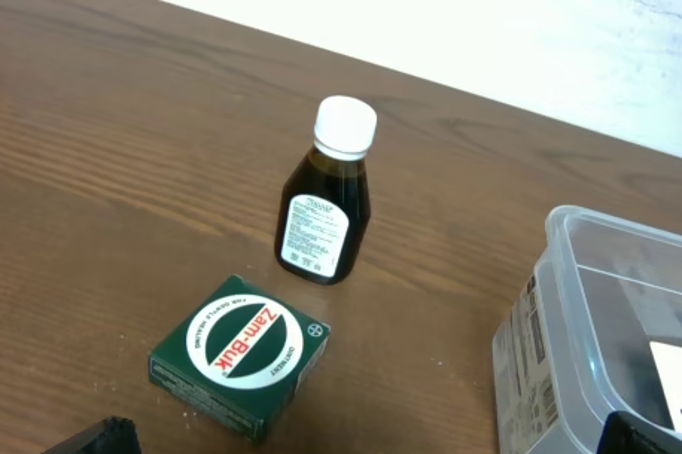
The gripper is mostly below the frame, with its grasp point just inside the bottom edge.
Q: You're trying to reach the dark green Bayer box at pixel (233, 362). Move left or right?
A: I'm going with left.
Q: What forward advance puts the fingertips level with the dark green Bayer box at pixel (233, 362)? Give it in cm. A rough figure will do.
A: 12 cm from the fingertips.
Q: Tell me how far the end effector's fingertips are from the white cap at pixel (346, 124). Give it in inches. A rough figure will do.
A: The fingertips are 7 in from the white cap at pixel (346, 124).
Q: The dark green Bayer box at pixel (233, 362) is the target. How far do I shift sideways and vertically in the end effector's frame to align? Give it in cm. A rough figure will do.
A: Aligning the claw with the dark green Bayer box at pixel (233, 362) in the tool frame takes 6 cm to the left and 7 cm down.
